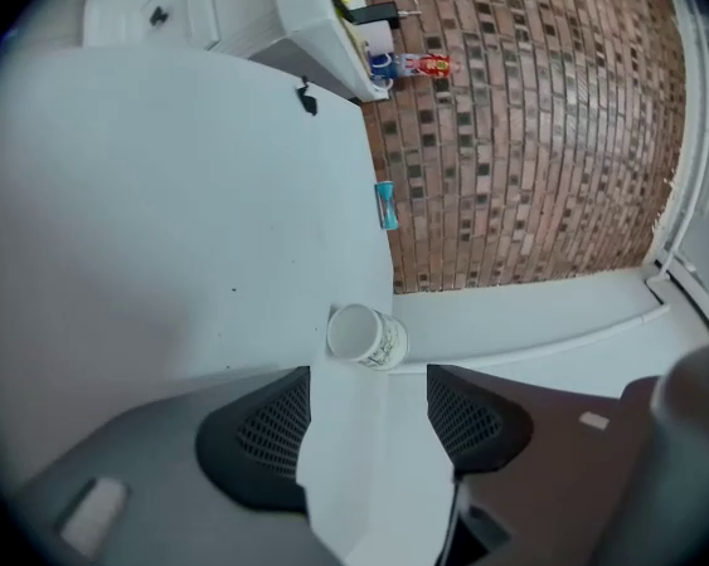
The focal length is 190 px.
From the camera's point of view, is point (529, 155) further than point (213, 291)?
Yes

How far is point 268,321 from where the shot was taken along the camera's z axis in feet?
0.36

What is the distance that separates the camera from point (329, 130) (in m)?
0.21

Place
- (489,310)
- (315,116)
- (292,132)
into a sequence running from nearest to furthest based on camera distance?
1. (292,132)
2. (315,116)
3. (489,310)

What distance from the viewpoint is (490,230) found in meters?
0.65

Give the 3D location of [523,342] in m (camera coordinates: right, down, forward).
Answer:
(0.669, 0.247, 0.578)

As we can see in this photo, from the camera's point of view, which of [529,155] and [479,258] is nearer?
[529,155]

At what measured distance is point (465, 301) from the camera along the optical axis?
82.2 cm

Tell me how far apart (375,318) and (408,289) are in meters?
0.83

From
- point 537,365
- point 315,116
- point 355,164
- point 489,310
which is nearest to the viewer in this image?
point 315,116

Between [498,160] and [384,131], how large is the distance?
1.312 ft

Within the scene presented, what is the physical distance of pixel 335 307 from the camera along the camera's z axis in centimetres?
20.5

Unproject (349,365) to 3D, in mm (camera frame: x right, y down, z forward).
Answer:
(-7, 103, 226)

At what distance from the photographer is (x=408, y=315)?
0.87 metres

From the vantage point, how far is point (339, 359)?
7.87 inches

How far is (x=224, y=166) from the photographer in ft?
0.26

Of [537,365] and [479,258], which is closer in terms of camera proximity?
[537,365]

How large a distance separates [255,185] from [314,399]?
162mm

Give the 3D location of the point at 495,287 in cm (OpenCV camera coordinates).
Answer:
(71.5, 2.6, 81.9)

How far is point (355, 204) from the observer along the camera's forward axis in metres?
0.31

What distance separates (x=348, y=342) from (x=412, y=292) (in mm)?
853

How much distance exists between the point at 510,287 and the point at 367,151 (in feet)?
3.01
